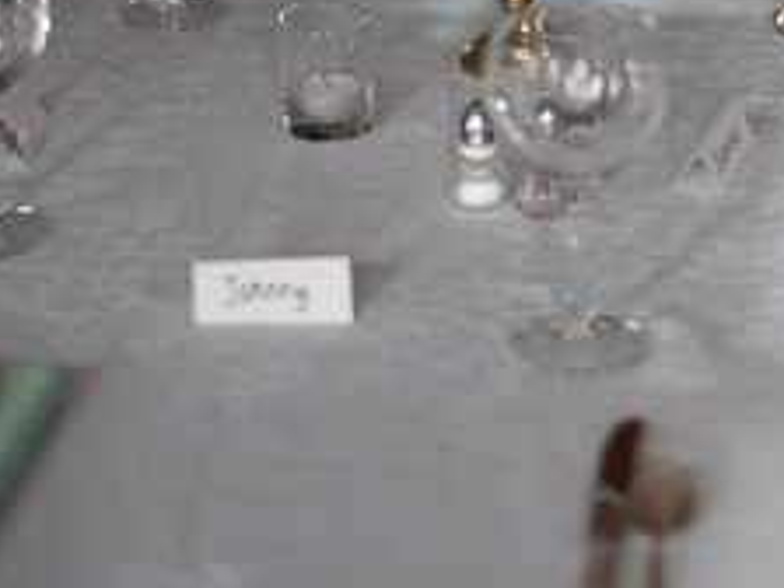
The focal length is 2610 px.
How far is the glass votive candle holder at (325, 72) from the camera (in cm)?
152.1
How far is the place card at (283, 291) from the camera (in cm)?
132.2
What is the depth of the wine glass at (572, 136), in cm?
125.5
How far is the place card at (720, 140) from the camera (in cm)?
147.9
